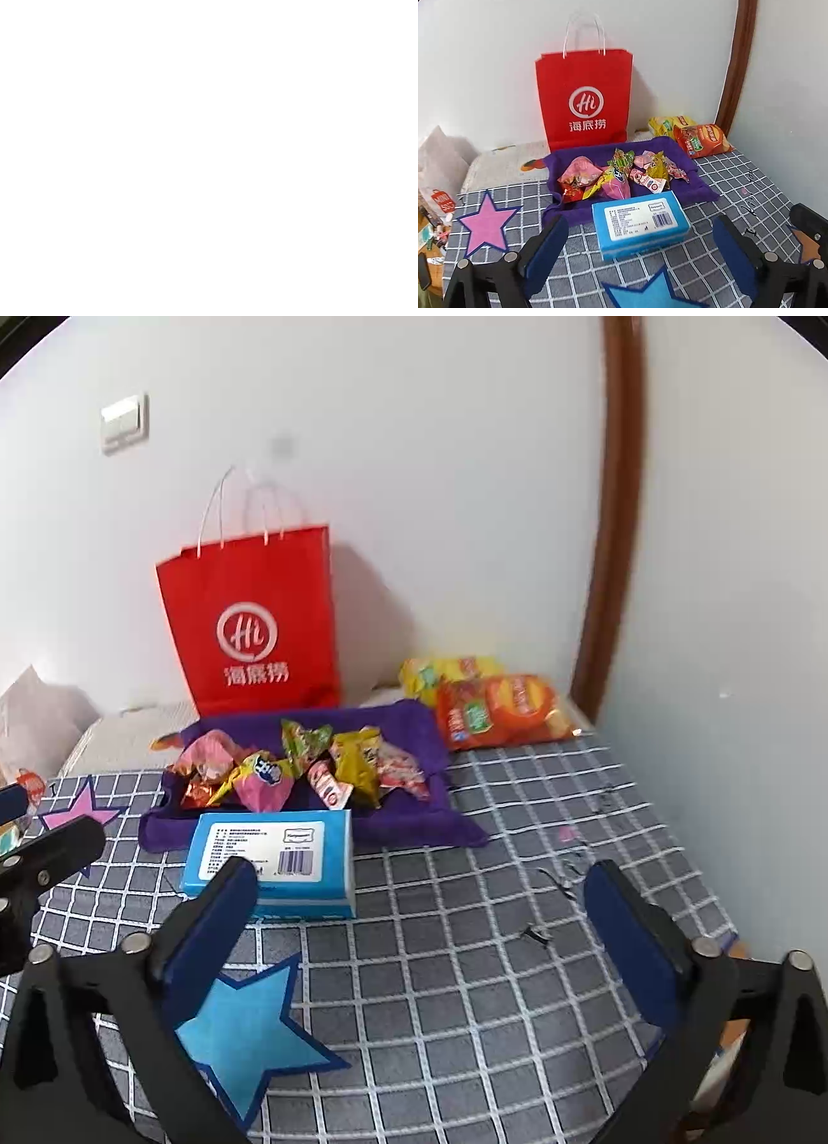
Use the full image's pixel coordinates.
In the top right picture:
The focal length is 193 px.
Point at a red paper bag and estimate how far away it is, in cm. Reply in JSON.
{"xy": [583, 103], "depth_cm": 43.6}
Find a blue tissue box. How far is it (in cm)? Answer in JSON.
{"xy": [641, 225], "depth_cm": 30.4}
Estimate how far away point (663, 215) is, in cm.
32.1
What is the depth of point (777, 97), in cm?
53.6
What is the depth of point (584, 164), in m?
0.366
